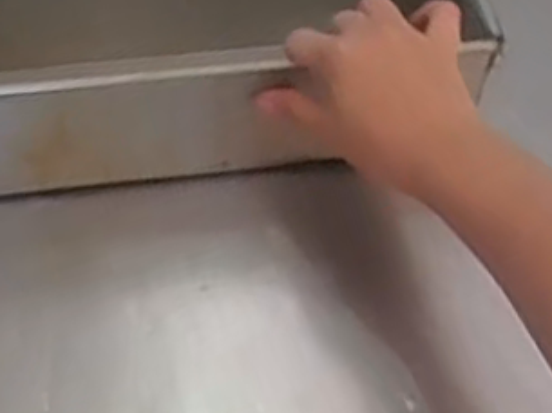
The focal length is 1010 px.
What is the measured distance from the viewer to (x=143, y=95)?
1.778ft

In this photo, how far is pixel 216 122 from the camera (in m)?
0.56

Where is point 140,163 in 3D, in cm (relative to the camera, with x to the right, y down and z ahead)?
(-7.6, -2.4, 56.8)

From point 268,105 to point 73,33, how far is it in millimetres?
160

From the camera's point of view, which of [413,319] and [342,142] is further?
[413,319]

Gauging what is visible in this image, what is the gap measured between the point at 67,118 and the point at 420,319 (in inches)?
8.93

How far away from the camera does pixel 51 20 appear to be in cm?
62.0

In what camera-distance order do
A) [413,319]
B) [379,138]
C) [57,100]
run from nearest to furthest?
[379,138], [57,100], [413,319]

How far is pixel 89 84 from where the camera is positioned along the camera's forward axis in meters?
0.53

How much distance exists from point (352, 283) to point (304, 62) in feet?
0.50

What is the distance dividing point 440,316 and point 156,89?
0.663 ft

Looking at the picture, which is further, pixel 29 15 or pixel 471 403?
pixel 29 15

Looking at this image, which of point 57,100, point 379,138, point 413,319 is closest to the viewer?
point 379,138

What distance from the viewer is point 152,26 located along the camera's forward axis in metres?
0.63

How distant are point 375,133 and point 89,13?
233 mm

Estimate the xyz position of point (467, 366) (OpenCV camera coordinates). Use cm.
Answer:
(10.2, 8.5, 55.4)

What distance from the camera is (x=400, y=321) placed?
1.931ft

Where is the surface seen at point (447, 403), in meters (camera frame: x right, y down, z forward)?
(0.091, 0.104, 0.553)

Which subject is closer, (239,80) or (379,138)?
(379,138)

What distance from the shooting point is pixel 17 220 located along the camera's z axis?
0.59 meters

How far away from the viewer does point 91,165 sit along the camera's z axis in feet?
1.84

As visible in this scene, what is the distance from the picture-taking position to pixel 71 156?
1.821 feet

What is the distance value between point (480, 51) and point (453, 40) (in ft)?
0.09
